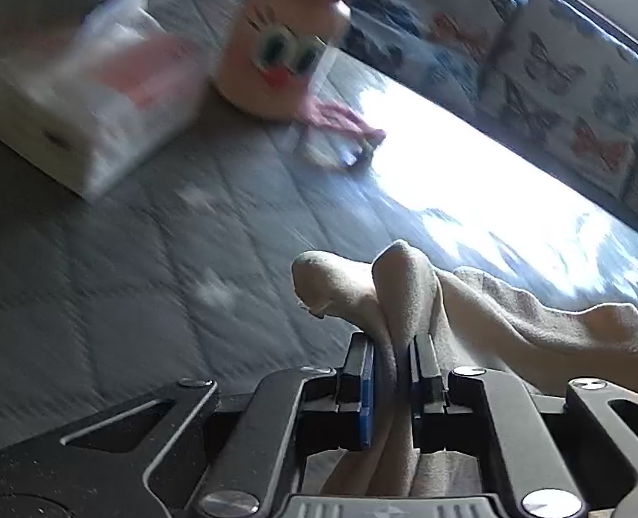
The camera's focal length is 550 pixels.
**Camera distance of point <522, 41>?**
Point <522, 41> sits 160.8 centimetres from the camera.

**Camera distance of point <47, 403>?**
Point <47, 403> sits 20.5 centimetres from the camera.

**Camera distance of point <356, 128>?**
Point <356, 128> sits 44.3 centimetres from the camera.

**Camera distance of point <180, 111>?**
Point <180, 111> sits 35.2 centimetres from the camera.

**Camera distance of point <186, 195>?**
Point <186, 195> sits 32.9 centimetres from the camera.

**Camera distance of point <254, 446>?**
Point <254, 446> sits 7.7 centimetres from the camera.

